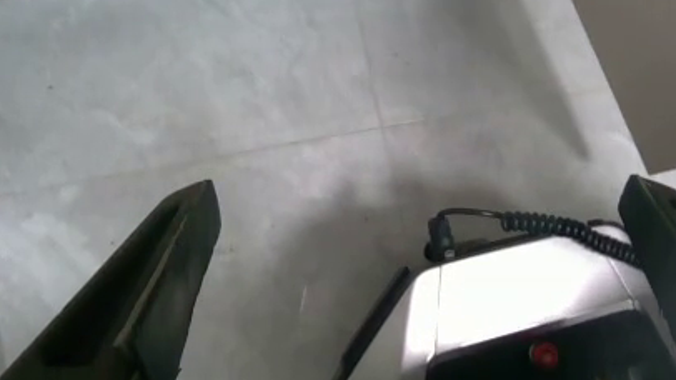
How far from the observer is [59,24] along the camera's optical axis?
31.84 inches

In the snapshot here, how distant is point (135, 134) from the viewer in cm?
79.9

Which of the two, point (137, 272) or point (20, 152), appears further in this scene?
point (20, 152)

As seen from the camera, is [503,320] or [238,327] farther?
[238,327]

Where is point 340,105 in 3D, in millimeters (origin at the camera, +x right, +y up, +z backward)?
(5, 126, -828)

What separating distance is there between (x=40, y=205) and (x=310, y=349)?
42.6cm

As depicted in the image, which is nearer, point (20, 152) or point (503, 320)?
point (503, 320)

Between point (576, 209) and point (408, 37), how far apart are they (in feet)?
1.252

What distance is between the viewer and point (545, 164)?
2.775 ft

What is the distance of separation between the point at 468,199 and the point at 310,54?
326mm

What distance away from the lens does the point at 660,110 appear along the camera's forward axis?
27.24 inches

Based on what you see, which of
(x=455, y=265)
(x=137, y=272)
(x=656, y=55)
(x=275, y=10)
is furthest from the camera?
(x=275, y=10)

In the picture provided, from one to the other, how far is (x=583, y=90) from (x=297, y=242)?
52.5cm

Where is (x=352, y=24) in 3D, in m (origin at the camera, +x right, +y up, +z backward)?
(0.024, 0.253, -0.847)

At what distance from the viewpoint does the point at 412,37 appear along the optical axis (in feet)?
2.800

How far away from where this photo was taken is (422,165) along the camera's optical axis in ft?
2.713

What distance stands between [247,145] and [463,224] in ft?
1.115

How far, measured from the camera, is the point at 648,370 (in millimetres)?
559

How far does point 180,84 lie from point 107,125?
117 millimetres

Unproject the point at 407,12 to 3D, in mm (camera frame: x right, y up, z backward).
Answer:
(110, 277, -857)

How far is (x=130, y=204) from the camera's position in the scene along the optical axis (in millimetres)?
789

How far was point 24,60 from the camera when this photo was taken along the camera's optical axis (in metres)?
0.798

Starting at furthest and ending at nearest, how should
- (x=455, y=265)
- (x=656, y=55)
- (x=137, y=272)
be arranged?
(x=656, y=55)
(x=455, y=265)
(x=137, y=272)
